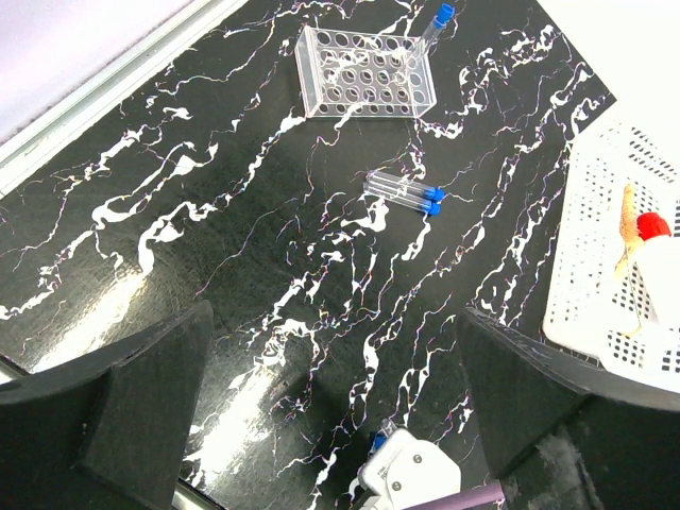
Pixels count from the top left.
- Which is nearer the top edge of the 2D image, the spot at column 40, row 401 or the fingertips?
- The fingertips
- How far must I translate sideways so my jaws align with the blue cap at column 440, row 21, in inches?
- 4 inches right
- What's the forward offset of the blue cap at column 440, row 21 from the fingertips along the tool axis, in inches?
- 13 inches
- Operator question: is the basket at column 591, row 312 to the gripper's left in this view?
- No
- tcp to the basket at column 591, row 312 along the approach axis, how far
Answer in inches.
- 6 inches
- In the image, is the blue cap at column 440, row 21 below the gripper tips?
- No
